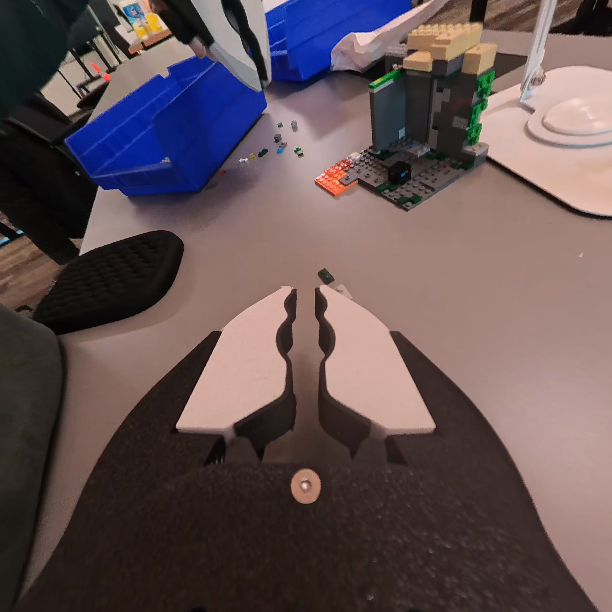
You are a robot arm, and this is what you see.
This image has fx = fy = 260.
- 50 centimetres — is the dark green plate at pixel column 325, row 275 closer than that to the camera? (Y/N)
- Y
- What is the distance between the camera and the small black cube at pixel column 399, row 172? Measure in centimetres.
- Approx. 25.6 centimetres
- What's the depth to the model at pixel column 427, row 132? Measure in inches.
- Approx. 10.9 inches
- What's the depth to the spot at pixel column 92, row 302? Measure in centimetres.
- Approx. 27.6 centimetres
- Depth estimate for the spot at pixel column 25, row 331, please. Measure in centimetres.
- Approx. 25.2 centimetres
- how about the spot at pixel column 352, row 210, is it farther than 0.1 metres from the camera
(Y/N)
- Y
